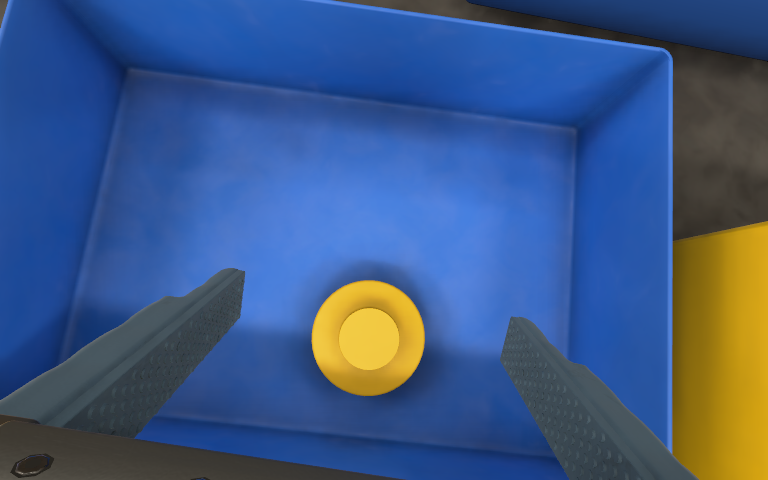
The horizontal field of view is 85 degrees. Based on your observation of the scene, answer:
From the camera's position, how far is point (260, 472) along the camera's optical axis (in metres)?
0.068

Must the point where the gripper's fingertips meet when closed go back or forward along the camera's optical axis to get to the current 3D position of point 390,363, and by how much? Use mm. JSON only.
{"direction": "forward", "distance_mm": 158}

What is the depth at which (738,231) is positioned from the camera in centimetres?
34.3

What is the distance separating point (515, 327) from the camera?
19.5 cm

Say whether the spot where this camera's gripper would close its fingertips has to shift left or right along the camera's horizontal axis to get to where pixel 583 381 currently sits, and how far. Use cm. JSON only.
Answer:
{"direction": "right", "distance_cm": 7.3}

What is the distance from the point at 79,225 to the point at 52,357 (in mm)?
119

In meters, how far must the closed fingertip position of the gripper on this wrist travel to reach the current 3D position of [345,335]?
0.152

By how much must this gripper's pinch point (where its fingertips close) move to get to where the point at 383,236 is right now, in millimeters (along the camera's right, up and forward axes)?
(4, 41, 215)

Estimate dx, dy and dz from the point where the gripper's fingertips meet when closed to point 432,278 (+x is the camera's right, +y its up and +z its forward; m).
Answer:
(0.052, -0.001, 0.211)

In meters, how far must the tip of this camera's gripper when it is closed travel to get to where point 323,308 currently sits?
0.174

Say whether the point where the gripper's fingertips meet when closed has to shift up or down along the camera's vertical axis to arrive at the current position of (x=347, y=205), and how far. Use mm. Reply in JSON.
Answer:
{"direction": "up", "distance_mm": 72}

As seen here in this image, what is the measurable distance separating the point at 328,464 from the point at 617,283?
26.9 centimetres

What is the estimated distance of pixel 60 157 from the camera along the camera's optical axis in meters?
0.354

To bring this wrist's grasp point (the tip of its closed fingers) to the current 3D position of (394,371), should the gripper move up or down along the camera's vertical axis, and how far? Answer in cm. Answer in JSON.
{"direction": "down", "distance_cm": 7.6}

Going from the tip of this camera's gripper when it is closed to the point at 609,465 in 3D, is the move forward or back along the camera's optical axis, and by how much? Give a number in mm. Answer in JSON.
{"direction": "back", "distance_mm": 90}

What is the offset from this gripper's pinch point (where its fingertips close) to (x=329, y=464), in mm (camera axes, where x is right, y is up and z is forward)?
(-37, -131, 111)

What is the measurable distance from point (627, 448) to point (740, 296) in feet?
1.003

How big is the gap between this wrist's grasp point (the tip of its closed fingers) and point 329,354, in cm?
17.4

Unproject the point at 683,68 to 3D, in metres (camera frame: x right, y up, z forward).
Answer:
(0.337, 0.193, 0.473)

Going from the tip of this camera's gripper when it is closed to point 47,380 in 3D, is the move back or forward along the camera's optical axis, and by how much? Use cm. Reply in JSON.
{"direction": "back", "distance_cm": 10.9}
